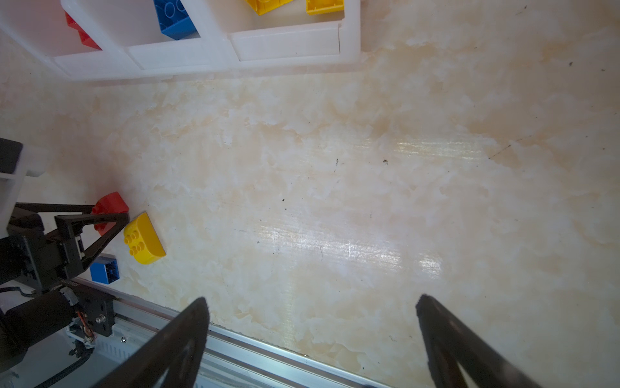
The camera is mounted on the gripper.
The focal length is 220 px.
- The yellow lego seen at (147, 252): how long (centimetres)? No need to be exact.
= 6
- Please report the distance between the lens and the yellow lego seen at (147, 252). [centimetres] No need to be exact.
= 29
